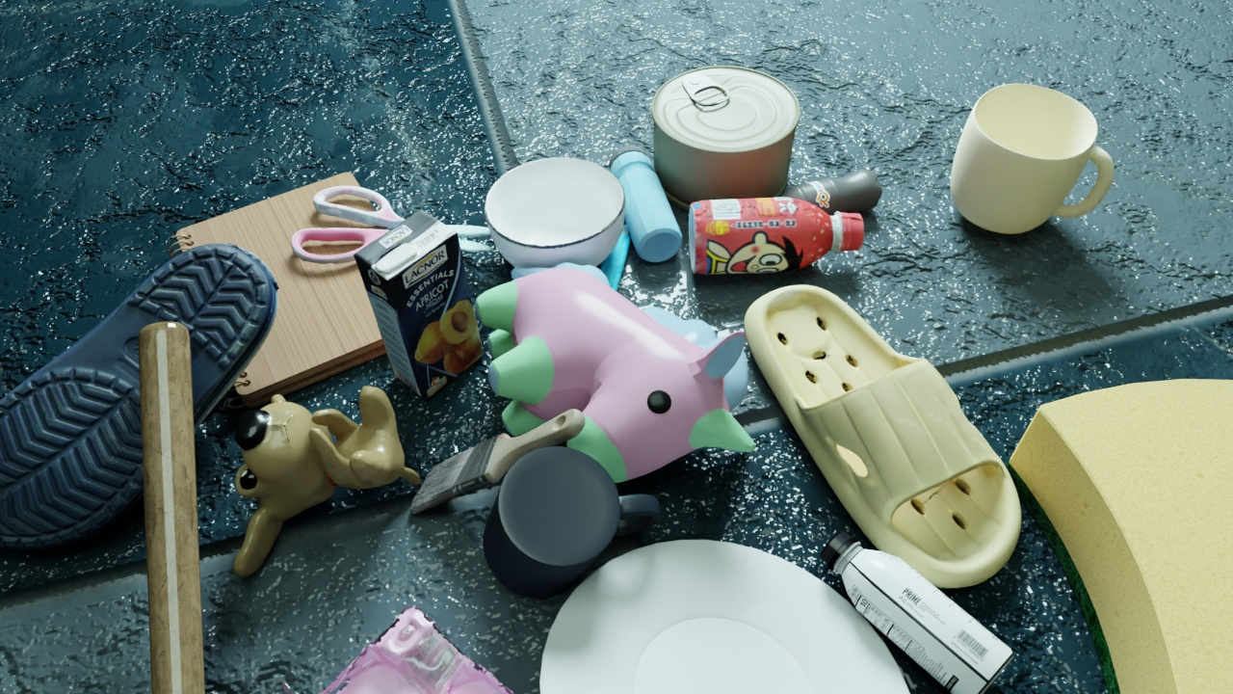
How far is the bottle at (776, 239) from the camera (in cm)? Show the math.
Endpoints: (688, 238), (863, 231)
Actual size ≈ 14.2 cm
Size in the image = √((863 − 688)² + (238 − 231)²) = 175 px
Focal length ≈ 880 px
Depth = focal length × actual size ÷ size in the image = 880 × 14.2 ÷ 175 = 71.4 cm
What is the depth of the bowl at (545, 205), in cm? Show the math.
Endpoints: (484, 210), (624, 211)
Actual size ≈ 11.6 cm
Size in the image = √((624 − 484)² + (211 − 210)²) = 140 px
Depth = focal length × actual size ÷ size in the image = 880 × 11.6 ÷ 140 = 72.9 cm
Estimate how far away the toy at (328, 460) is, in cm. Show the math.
Endpoints: (233, 570), (416, 471)
Actual size ≈ 13.5 cm
Size in the image = √((416 − 233)² + (570 − 471)²) = 208 px
Depth = focal length × actual size ÷ size in the image = 880 × 13.5 ÷ 208 = 57.1 cm
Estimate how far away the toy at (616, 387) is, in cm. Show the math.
Endpoints: (489, 343), (744, 343)
Actual size ≈ 17.8 cm
Size in the image = 744 − 489 = 255 px
Depth = focal length × actual size ÷ size in the image = 880 × 17.8 ÷ 255 = 61.4 cm
